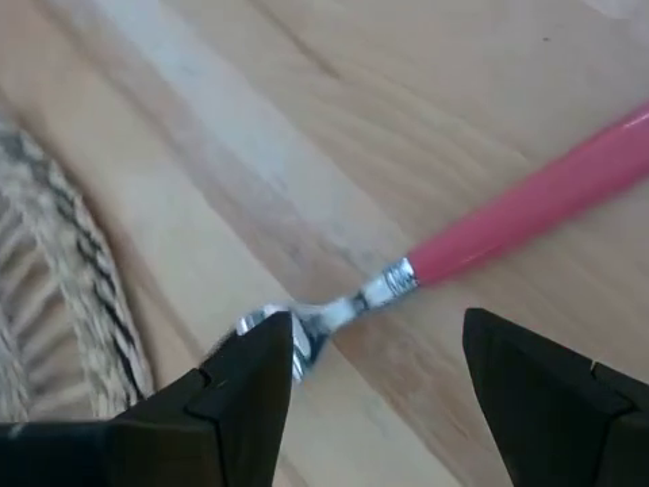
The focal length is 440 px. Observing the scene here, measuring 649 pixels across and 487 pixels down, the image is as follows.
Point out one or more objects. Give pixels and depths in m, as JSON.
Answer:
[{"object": "pink handle", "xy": [561, 177], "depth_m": 0.129}]

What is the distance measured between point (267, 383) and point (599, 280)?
10.6 centimetres

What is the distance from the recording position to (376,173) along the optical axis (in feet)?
0.512

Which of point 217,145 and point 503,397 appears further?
point 217,145

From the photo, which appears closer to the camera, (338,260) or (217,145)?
(338,260)

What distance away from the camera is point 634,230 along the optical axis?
127mm

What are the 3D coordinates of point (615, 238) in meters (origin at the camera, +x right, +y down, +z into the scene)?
(0.088, -0.001, 0.129)

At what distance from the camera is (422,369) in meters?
0.144

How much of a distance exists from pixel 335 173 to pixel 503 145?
58mm

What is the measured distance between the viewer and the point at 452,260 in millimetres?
136

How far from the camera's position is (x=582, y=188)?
0.415 feet

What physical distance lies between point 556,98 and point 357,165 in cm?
6.8

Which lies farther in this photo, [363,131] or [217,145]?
[217,145]

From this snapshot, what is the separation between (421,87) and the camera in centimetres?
15.4

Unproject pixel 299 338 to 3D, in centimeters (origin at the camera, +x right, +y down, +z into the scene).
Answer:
(-0.9, 3.3, 15.3)

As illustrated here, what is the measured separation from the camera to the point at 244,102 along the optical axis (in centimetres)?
17.8

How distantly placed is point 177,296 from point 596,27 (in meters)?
0.177

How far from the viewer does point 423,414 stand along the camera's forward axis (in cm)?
14.2
